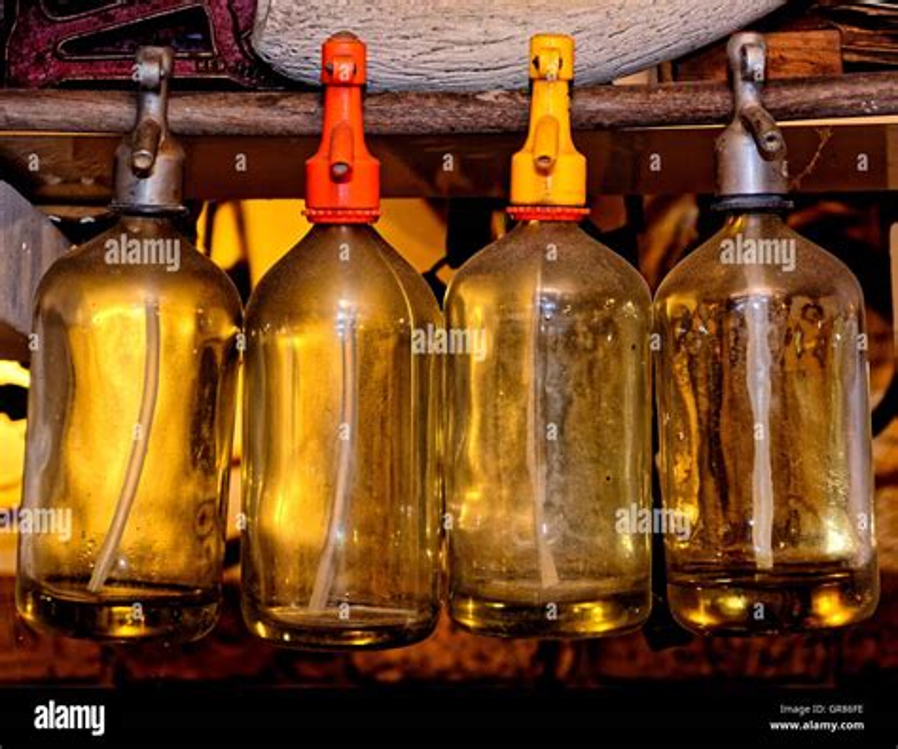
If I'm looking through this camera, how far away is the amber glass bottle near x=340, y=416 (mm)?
Approximately 1134 mm.
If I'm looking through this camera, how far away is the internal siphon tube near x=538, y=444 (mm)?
Approximately 1138 mm.
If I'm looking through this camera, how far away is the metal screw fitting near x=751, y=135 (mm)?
Approximately 1126 mm.
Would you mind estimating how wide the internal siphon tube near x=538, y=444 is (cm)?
Approximately 0.8 cm.
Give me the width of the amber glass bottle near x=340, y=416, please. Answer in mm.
Approximately 95 mm.
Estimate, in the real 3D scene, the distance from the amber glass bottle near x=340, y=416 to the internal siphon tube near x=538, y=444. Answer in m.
Approximately 0.102 m.
